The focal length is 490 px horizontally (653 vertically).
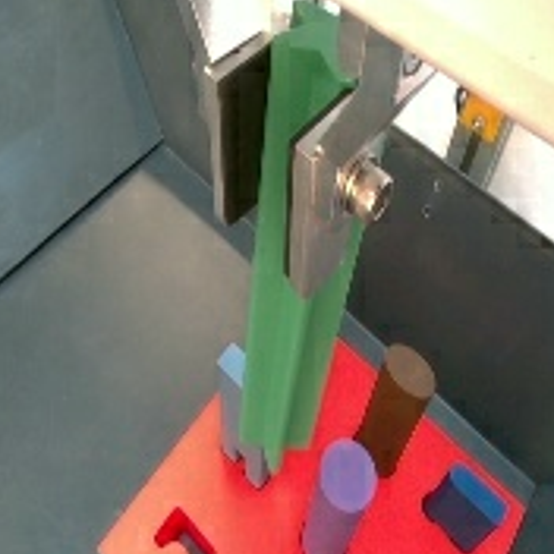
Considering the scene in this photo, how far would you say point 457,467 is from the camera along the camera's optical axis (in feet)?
1.098

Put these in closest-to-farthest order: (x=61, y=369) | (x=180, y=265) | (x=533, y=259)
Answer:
1. (x=533, y=259)
2. (x=61, y=369)
3. (x=180, y=265)

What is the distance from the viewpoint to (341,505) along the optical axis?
0.875ft

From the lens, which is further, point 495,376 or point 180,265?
point 180,265

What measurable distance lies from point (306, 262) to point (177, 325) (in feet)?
1.249

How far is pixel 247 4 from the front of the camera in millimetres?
131

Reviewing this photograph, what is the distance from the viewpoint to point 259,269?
0.546 feet

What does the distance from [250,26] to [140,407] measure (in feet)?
1.200

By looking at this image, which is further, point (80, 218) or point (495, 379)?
point (80, 218)

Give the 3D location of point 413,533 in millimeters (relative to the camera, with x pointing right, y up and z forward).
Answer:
(103, -144, 362)

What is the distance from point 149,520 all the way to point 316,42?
11.95 inches

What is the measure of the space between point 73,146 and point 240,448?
0.349 m

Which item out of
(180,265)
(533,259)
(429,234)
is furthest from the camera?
(180,265)

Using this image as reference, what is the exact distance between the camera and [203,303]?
508 millimetres

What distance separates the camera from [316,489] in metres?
0.283

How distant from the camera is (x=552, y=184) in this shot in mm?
585

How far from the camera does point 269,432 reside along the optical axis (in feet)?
0.682

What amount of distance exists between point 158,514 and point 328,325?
0.786 ft

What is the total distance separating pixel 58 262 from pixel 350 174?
0.477 m

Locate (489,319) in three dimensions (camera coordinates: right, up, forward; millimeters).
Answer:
(179, -28, 421)

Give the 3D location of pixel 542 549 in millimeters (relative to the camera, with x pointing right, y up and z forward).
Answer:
(213, -164, 388)

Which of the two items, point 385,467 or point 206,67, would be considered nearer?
point 206,67

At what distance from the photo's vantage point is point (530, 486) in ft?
1.433
